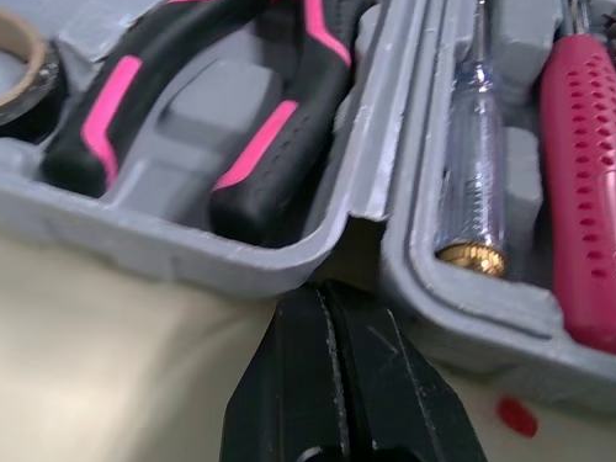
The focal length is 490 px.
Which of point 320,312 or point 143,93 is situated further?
point 143,93

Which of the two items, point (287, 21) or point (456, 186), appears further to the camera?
point (287, 21)

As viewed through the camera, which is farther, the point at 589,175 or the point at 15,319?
the point at 589,175

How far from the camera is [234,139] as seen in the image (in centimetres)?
9.9

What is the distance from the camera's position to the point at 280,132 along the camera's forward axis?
0.093 metres

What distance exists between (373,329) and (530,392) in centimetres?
3.8

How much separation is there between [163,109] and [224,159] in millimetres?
19

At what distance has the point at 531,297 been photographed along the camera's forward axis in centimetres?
8.5

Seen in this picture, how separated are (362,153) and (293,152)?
1.4 centimetres

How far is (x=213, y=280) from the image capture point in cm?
8.7

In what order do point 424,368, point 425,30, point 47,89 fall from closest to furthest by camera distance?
point 424,368, point 47,89, point 425,30

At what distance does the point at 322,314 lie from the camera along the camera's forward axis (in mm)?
80

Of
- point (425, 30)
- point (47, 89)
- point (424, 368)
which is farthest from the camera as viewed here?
point (425, 30)

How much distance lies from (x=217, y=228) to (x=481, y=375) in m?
0.055

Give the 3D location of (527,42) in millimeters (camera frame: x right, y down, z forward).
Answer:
(59, -51, 136)

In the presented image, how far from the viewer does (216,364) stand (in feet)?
0.274

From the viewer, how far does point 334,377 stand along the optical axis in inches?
2.55

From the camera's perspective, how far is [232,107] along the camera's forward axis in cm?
10.2

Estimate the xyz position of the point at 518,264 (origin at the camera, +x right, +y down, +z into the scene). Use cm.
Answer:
(4.3, 0.7, 10.1)

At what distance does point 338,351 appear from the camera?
0.238 feet

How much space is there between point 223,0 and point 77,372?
3.68 inches

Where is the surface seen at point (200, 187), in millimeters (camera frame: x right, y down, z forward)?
(-21, -8, 94)

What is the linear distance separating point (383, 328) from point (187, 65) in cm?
8.1
